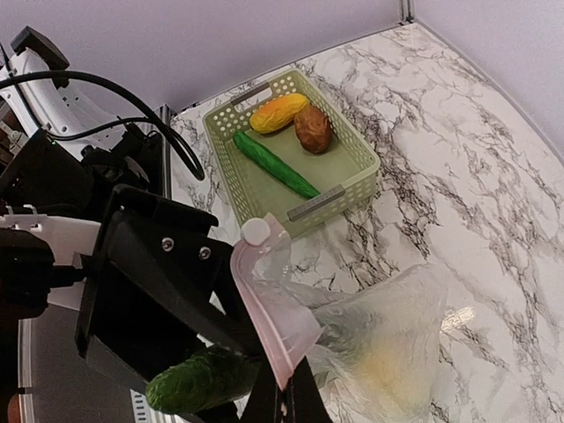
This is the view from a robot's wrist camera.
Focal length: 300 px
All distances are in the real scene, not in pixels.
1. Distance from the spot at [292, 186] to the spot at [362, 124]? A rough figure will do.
Around 7 inches.
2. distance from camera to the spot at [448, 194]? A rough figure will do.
Around 16 inches.
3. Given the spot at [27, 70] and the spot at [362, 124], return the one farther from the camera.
The spot at [362, 124].
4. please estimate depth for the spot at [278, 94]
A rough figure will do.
Around 23 inches.
